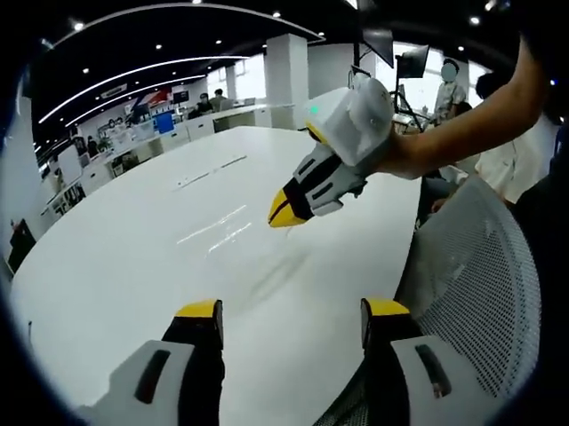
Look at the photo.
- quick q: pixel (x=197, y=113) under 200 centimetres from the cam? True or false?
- false
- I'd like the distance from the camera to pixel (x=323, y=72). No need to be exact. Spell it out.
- four hundred fifteen centimetres
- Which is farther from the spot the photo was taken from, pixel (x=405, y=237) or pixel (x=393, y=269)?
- pixel (x=405, y=237)
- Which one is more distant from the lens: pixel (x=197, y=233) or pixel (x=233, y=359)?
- pixel (x=197, y=233)
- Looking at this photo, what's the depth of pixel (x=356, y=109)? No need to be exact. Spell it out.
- eleven centimetres
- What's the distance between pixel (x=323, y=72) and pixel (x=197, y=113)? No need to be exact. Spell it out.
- three hundred fifty-six centimetres
